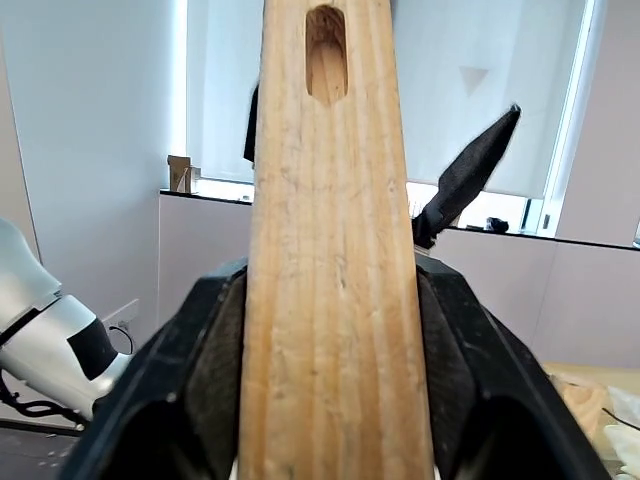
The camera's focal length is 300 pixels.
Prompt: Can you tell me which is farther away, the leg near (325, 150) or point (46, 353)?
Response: Point (46, 353)

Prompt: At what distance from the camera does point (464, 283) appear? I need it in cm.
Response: 6.8 cm

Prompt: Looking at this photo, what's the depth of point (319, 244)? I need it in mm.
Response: 75 mm

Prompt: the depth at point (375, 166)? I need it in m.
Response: 0.080 m

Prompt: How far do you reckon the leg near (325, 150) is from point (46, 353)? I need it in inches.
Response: 13.6 in

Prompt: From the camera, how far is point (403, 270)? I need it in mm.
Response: 74 mm

